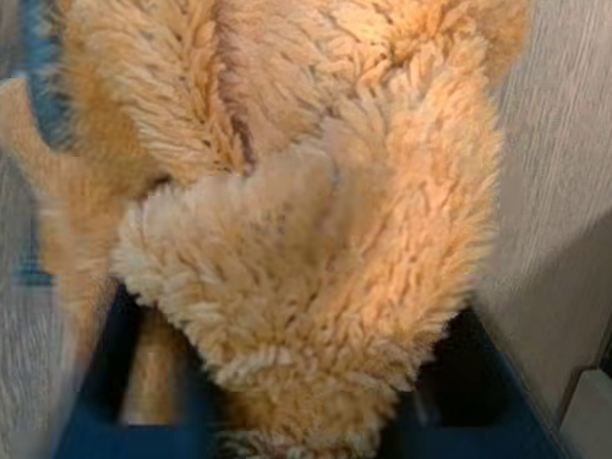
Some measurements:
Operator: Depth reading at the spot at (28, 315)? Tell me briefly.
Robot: 44.4 cm from the camera.
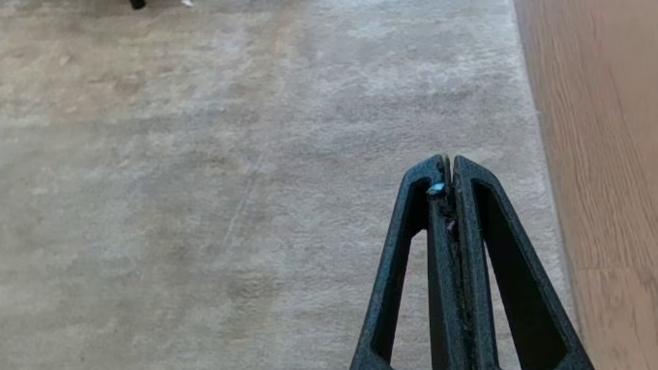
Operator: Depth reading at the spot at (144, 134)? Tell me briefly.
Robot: 108.9 cm from the camera.
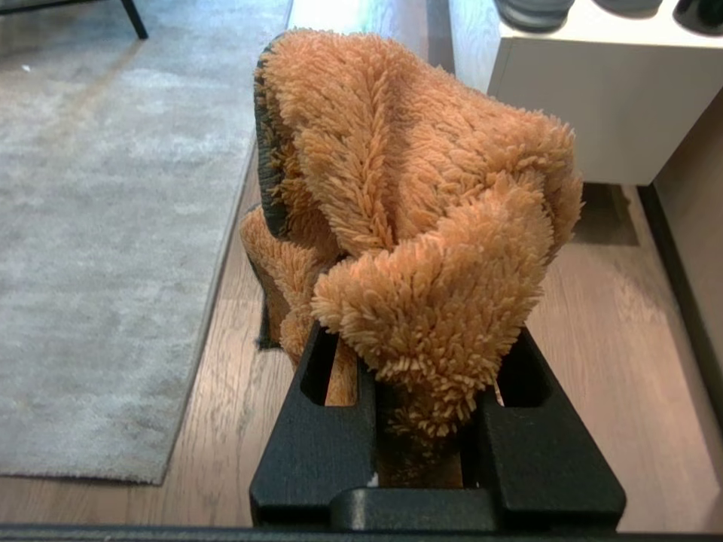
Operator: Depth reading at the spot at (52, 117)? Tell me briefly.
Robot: 118.5 cm from the camera.
